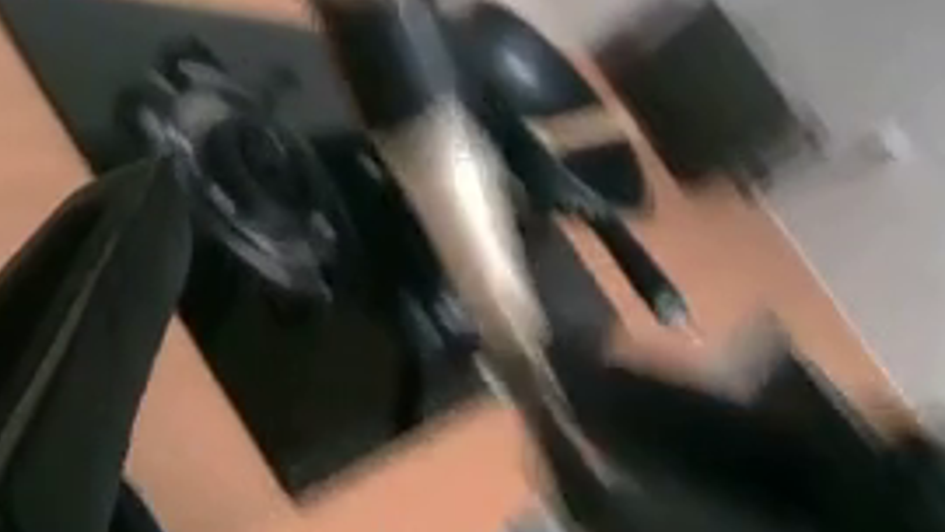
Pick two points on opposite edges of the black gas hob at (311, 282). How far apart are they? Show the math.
Physical size ≈ 38.0 cm
Edge pixels: (142, 1), (405, 436)
Size in the image = √((405 - 142)² + (436 - 1)²) = 508 px
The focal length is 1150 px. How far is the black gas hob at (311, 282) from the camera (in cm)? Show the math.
Depth = focal length · physical size / size in the image = 1150 · 38.0 / 508 = 86.0 cm
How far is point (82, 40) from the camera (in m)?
0.761
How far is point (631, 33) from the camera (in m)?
1.854
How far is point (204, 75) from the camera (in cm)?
83.7
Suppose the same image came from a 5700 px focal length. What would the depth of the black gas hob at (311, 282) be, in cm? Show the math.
Depth = focal length · physical size / size in the image = 5700 · 38.0 / 508 = 426.4 cm
